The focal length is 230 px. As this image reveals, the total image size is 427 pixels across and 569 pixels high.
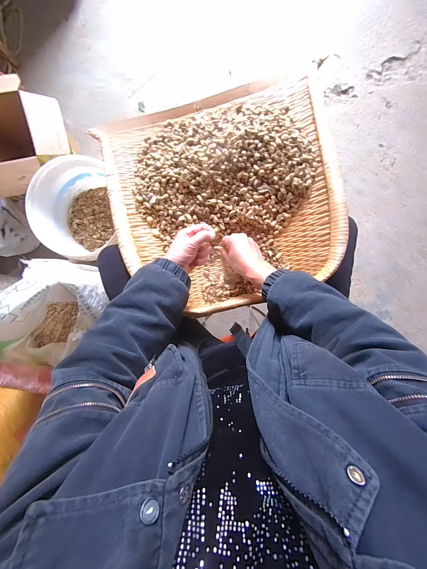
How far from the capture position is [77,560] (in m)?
0.139

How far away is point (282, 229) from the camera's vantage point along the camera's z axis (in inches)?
21.63

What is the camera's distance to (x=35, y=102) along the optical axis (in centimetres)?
71.5

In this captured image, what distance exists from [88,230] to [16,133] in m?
0.412

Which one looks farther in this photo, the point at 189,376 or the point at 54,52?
the point at 54,52

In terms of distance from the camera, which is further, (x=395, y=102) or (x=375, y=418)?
(x=395, y=102)

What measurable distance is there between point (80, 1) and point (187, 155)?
1.133 m

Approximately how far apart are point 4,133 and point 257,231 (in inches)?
37.34

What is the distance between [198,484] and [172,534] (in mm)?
40

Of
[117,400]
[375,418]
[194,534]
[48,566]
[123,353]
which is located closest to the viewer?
[48,566]

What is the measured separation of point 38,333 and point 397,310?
1.520 metres

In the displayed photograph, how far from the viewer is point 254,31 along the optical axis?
3.229 ft

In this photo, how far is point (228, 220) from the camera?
0.564m

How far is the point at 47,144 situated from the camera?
74.4 centimetres

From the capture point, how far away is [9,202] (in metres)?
0.958

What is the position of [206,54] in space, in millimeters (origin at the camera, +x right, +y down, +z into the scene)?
(-29, -1003, 1006)

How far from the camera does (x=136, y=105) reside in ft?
3.266

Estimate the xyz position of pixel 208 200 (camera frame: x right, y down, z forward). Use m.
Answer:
(-0.013, -0.200, 0.549)

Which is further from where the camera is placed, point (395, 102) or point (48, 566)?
point (395, 102)

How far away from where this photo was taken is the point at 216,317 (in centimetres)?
104.3

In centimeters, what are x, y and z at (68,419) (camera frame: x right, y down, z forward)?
(-14.9, 13.8, 23.6)

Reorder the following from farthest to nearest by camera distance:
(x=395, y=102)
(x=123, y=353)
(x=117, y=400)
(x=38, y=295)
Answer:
(x=395, y=102), (x=38, y=295), (x=123, y=353), (x=117, y=400)

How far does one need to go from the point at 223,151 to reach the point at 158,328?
0.411 m
